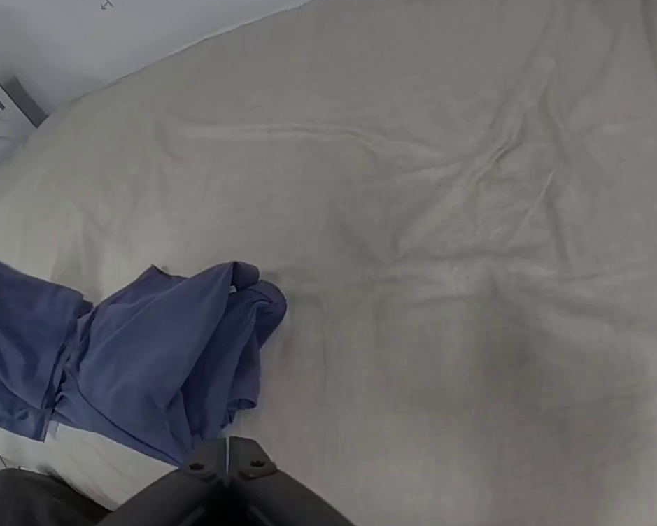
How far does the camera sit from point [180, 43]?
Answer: 114.5 centimeters.
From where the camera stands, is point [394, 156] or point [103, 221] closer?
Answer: Point [394, 156].
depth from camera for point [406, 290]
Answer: 30.8 centimeters.
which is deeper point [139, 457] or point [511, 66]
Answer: Point [511, 66].
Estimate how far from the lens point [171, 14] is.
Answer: 106.2 centimeters.
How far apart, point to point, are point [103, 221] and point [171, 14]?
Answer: 94.6 centimeters.
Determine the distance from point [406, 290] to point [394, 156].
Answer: 16.2 centimeters.
